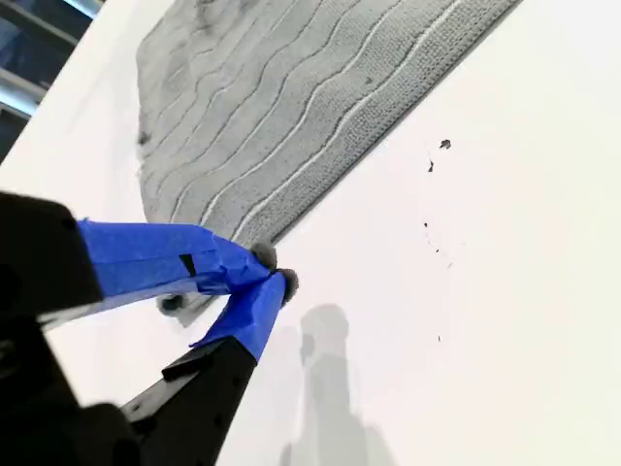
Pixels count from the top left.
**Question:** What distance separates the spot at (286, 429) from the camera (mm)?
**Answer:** about 153 mm

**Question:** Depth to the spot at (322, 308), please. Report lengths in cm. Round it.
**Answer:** about 16 cm

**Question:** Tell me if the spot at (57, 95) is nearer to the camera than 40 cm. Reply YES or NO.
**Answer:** NO

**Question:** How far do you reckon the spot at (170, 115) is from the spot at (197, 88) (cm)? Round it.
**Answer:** about 3 cm

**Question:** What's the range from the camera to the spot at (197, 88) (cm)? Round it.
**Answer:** about 31 cm

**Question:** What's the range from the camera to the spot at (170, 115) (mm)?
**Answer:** about 322 mm

